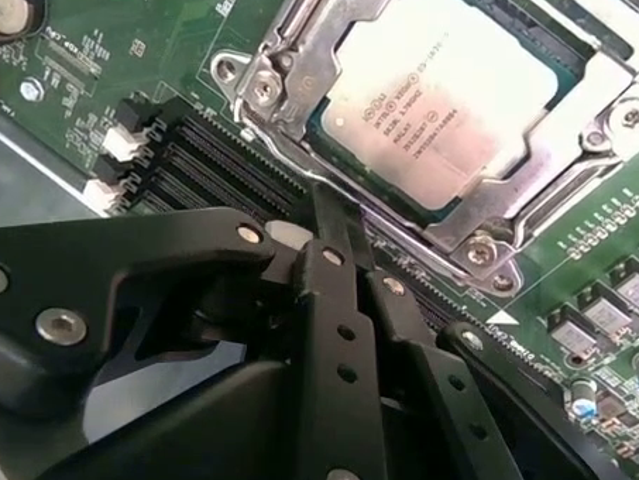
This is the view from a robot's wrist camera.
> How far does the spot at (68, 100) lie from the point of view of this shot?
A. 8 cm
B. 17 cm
B
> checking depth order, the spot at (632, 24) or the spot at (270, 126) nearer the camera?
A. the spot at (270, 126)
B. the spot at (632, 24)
B
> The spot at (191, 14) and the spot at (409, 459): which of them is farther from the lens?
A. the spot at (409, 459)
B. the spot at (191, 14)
B
